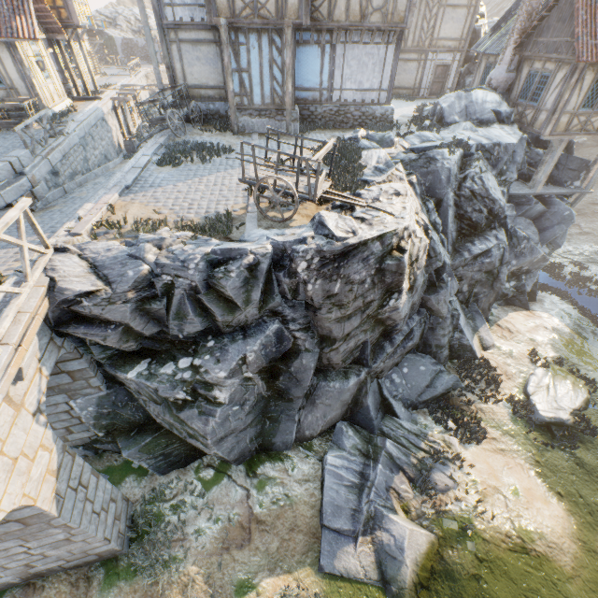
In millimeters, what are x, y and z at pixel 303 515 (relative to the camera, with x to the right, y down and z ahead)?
(120, 6194, 8562)

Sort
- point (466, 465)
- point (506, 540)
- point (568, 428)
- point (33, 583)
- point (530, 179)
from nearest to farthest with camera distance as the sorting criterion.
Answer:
point (33, 583) → point (506, 540) → point (466, 465) → point (568, 428) → point (530, 179)

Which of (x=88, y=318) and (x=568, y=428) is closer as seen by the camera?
(x=88, y=318)

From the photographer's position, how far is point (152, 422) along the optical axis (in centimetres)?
858

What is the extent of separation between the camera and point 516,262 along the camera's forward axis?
15.8m

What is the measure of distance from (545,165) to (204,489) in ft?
75.1

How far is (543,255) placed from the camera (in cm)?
1636

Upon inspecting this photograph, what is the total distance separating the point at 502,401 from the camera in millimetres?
12375

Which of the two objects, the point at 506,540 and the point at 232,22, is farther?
the point at 232,22

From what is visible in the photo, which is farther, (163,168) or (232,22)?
(232,22)

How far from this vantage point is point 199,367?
23.7 ft

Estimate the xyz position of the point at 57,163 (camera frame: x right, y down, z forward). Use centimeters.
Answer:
(-979, -551, 1212)

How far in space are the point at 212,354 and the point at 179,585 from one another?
18.1 ft

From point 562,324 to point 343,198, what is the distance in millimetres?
17872

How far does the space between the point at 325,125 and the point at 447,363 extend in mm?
13404

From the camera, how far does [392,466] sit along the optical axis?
31.8 feet

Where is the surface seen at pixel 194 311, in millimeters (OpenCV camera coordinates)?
(-2371, 287, 6805)

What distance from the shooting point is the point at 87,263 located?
6.15 metres

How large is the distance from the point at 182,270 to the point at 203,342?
200cm

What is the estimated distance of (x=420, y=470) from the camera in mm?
9836

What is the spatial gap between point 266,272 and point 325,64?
13.3 metres

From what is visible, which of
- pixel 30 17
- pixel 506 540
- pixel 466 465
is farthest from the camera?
pixel 30 17

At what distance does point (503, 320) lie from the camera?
53.2 ft
